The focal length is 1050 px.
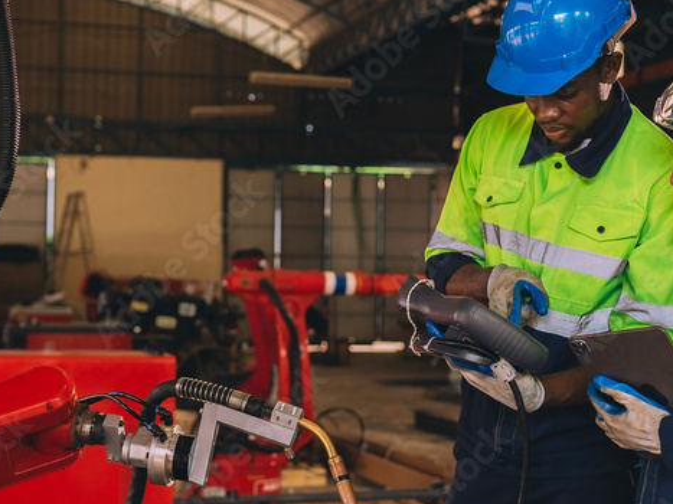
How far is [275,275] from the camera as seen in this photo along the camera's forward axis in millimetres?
6516

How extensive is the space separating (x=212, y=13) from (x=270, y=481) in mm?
17852

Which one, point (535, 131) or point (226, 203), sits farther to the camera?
point (226, 203)

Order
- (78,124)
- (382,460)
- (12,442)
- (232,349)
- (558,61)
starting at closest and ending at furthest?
(12,442) → (558,61) → (382,460) → (232,349) → (78,124)

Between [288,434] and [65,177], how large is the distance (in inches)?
803

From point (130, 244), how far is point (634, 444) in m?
20.4

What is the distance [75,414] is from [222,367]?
9.92 m

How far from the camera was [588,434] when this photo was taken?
2274 millimetres

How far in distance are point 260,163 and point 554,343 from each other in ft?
67.1

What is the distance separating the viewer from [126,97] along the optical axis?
22.4m

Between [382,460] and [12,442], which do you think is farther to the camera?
[382,460]

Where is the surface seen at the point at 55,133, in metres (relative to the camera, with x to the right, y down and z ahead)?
(-5.83, -2.46, 21.67)

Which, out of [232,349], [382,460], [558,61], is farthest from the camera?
[232,349]

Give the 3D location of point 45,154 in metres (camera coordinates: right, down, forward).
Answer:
(-5.98, -2.00, 21.48)

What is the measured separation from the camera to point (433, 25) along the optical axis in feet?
57.5

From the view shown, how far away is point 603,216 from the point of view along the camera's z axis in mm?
2284

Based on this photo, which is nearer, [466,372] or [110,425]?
[110,425]

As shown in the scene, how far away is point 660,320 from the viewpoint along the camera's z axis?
7.45ft

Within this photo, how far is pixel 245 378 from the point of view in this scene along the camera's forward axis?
7.60 m

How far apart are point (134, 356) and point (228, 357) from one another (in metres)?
7.47

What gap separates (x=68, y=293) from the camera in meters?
21.5

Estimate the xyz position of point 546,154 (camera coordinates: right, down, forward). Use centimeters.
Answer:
(48, -22, 241)

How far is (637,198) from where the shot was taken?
229 cm
